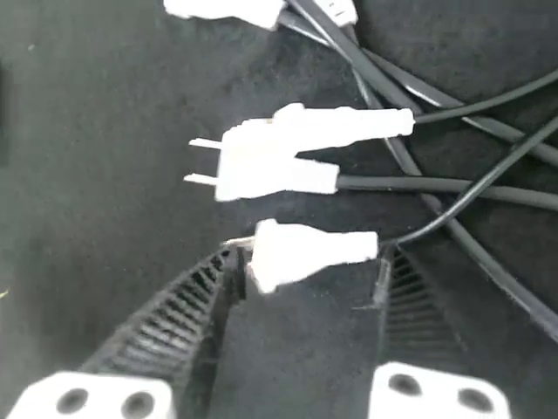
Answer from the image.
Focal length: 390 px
| true distance pixel 458,83 to pixel 180,241 | 11.2 cm |
| the plug at 314,248 ↔ pixel 398,34 distance | 6.8 cm |
| pixel 180,241 distance to camera | 15.9 cm |
